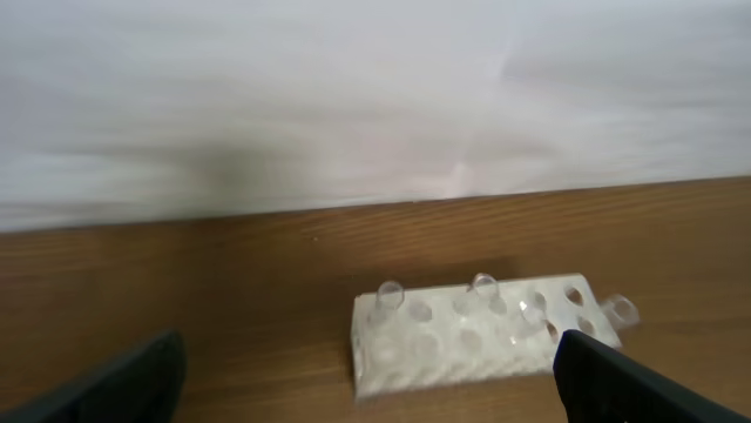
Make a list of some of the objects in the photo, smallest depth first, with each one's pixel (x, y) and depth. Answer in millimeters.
1. clear plastic tube: [390, 295]; 267 mm
2. clear plastic tube: [528, 317]; 268 mm
3. white sheet: [114, 111]; 273 mm
4. clear plastic tube: [484, 288]; 275 mm
5. clear plastic tube: [622, 314]; 370 mm

